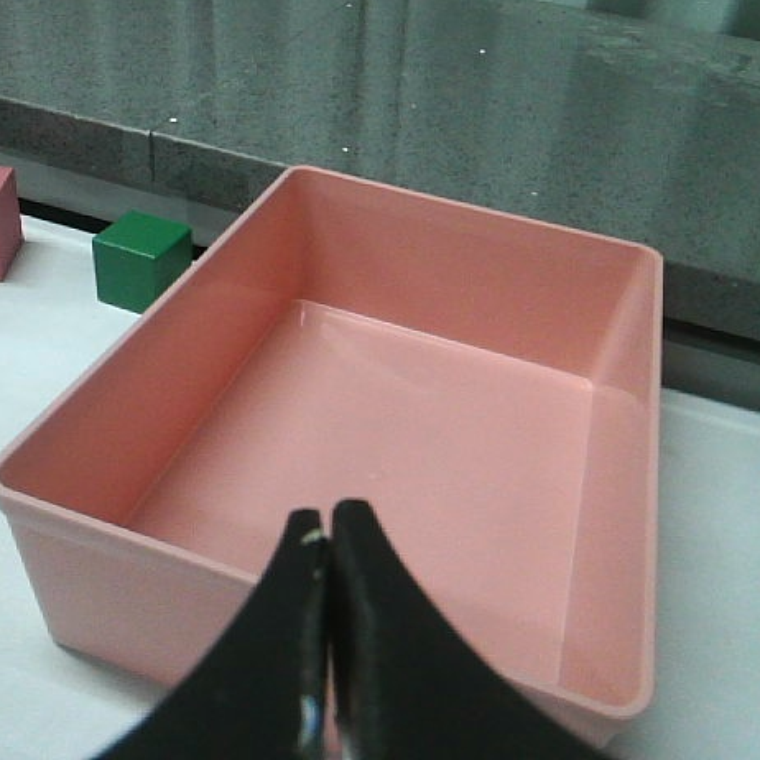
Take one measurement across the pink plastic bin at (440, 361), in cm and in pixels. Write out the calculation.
Physical size: about 24.7 cm
Opposite edges: (56, 400), (655, 483)
Apparent size = sqrt((655 - 56)^2 + (483 - 400)^2) = 605 px
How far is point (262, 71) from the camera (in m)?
0.682
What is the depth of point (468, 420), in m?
0.497
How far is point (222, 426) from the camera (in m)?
0.469
